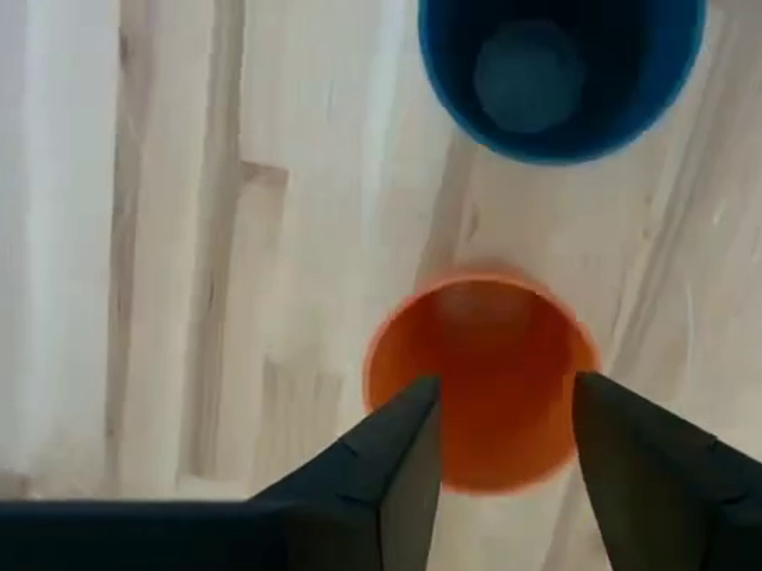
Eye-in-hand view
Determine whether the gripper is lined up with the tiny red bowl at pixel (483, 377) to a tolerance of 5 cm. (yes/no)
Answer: no
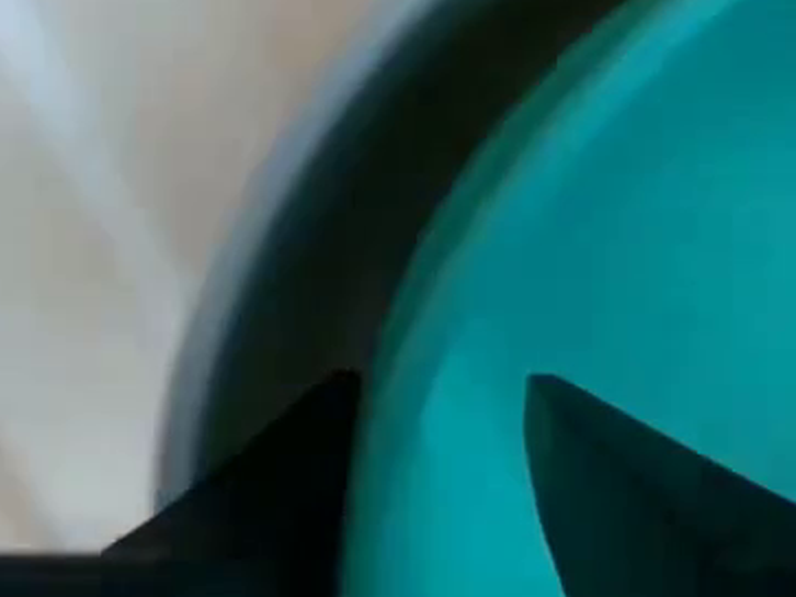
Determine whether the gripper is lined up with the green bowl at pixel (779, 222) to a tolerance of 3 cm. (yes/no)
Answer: no
